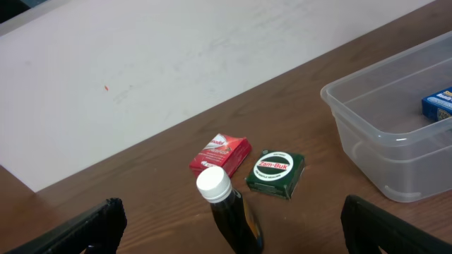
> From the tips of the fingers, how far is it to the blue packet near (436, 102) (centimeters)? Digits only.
32.6
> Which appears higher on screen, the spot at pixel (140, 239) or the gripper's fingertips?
the gripper's fingertips
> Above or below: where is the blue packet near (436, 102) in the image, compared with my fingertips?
above
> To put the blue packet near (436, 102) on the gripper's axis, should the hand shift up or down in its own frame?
down
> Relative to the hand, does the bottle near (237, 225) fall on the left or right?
right
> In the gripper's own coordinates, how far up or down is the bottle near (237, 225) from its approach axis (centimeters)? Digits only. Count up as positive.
-11.2
